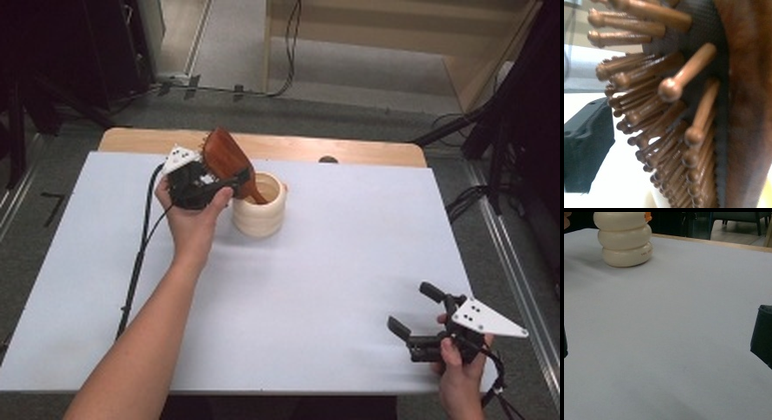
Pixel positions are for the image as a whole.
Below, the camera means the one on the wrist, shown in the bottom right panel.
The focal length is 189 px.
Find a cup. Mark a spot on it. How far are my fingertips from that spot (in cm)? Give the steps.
Where the fingertips would meet: pixel (660, 326), depth ≈ 11.2 cm
Cup: pixel (624, 241), depth ≈ 32.8 cm
Forward = object depth - fingertip depth = 32.8 - 11.2 = 21.6 cm
Right of the fingertips ≈ -4.5 cm
Down from the fingertips ≈ -13.5 cm
Straight-line distance = √(forward² + right² + down²) = √(21.6² + (-4.5)² + (-13.5)²) = 25.9 cm
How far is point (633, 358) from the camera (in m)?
0.176
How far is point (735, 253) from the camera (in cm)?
37.5
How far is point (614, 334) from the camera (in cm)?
20.7
